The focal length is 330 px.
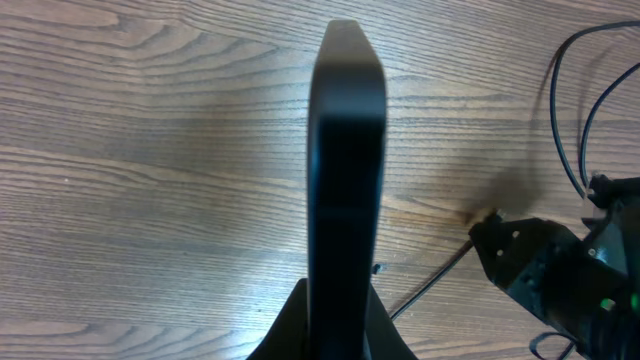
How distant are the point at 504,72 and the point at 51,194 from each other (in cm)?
44.4

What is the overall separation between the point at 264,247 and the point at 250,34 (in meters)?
0.199

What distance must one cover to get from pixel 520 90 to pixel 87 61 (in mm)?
408

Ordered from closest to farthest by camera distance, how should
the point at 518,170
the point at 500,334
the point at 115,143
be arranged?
1. the point at 115,143
2. the point at 518,170
3. the point at 500,334

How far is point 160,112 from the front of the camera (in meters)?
0.285

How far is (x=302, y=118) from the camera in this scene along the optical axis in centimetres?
30.6

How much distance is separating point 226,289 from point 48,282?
0.160m

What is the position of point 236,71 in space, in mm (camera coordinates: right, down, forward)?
(-75, -97, 289)

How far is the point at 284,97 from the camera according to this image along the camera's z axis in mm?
299

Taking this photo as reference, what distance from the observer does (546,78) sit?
0.336m

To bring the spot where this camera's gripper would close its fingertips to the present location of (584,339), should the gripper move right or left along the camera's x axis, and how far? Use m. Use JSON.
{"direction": "right", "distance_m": 0.177}

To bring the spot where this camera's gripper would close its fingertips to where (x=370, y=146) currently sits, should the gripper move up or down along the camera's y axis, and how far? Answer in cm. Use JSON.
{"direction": "up", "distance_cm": 3.8}

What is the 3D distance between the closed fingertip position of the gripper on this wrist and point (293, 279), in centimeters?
25.1

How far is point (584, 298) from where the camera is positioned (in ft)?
0.722

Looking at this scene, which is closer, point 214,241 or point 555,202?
point 214,241

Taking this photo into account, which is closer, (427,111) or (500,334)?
(427,111)

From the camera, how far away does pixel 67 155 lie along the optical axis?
0.280 m

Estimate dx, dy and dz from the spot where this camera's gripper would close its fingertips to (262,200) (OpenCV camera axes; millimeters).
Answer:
(-55, -14, 219)

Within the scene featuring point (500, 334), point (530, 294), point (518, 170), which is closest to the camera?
point (530, 294)

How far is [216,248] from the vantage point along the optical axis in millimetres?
316

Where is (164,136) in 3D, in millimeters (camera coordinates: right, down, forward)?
(-140, -39, 289)

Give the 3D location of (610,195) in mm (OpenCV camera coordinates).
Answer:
(224, 12, 249)

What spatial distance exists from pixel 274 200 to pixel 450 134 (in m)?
0.190

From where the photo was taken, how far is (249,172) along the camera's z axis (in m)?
0.307

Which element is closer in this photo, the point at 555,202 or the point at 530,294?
the point at 530,294

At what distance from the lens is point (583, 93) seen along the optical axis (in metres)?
0.346

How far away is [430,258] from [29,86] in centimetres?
40.6
